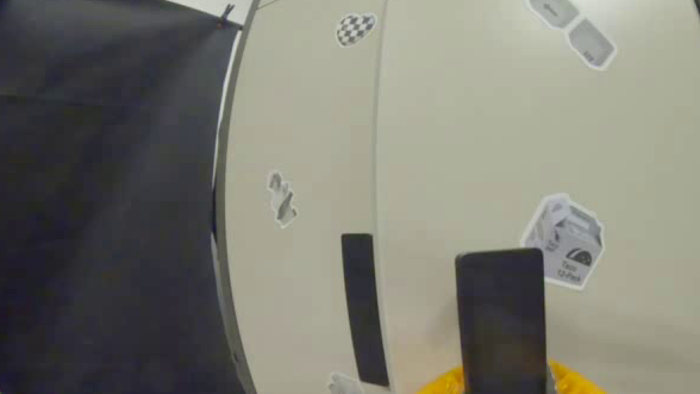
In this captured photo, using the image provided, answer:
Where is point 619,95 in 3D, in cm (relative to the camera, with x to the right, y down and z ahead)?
(14.9, -7.2, 17.4)

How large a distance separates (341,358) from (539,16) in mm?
359

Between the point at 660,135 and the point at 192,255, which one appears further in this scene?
the point at 192,255

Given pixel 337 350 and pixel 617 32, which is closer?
pixel 617 32

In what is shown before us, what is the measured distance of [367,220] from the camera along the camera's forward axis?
0.327 metres

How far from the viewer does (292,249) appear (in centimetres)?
37.5

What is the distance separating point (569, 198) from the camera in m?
0.168

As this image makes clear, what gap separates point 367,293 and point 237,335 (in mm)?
235

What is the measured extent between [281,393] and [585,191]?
15.90 inches

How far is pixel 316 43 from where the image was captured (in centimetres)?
39.3

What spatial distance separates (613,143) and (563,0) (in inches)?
4.73

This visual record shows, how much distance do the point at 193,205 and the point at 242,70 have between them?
2.326 feet

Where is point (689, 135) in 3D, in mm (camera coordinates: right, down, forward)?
(199, -49, 160)

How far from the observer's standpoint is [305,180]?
0.371 m

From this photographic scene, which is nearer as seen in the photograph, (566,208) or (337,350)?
(566,208)

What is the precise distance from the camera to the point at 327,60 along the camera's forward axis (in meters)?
0.378

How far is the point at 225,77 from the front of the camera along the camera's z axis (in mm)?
1178

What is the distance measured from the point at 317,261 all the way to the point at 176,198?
0.822 meters

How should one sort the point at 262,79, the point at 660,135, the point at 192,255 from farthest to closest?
the point at 192,255, the point at 262,79, the point at 660,135

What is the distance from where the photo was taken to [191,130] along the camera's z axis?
107.4 cm

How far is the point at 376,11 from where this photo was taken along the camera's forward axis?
35.6cm

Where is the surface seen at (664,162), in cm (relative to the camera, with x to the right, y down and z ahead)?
(17.4, -2.6, 16.1)

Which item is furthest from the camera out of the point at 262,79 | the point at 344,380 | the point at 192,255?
the point at 192,255
